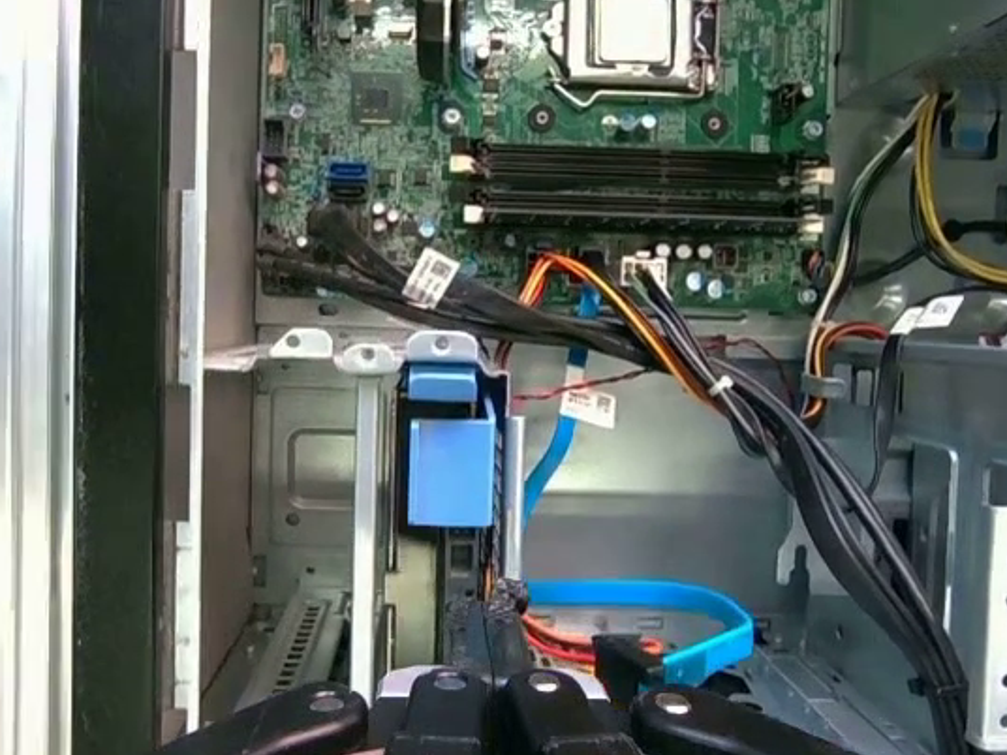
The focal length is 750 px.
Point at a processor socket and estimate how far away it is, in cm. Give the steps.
Position in the image: (635, 38)
Opposite edges: (547, 41), (716, 41)
Size in pixels = 716 − 547 = 169 px
True size ≈ 7.3 cm
Distance = focal length × true size ÷ size in pixels = 750 × 7.3 ÷ 169 = 32.4 cm
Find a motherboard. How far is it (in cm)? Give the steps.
Position in the image: (519, 68)
Opposite edges: (263, 87), (826, 97)
Size in pixels = √((826 − 263)² + (97 − 87)²) = 563 px
True size ≈ 24.4 cm
Distance = focal length × true size ÷ size in pixels = 750 × 24.4 ÷ 563 = 32.5 cm
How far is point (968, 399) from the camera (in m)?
0.23
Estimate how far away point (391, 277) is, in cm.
25.8
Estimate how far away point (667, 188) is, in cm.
31.7
